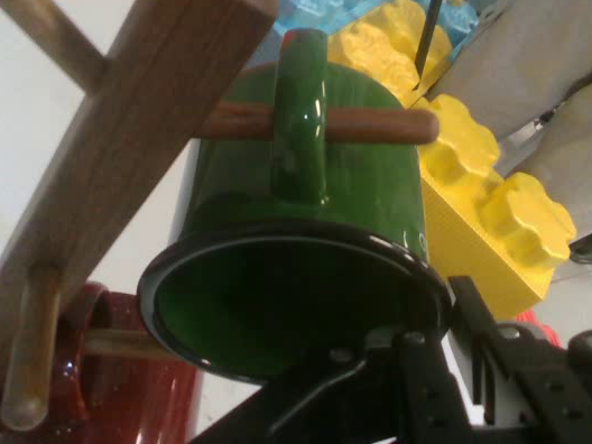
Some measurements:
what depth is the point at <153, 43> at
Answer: 14.0 centimetres.
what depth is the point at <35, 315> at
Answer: 18.1 centimetres.
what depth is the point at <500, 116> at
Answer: 102.3 centimetres.
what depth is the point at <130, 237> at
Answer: 46.2 centimetres.
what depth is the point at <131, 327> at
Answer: 28.4 centimetres.
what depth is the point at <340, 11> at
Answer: 93.9 centimetres.
